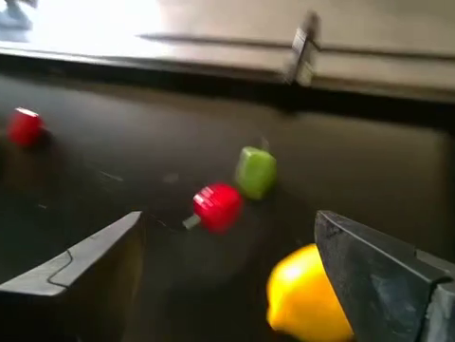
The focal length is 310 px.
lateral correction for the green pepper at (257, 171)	Right
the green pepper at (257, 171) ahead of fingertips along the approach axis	12 centimetres
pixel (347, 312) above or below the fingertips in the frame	Below
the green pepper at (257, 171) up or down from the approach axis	Down
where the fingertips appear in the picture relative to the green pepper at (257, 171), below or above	Below
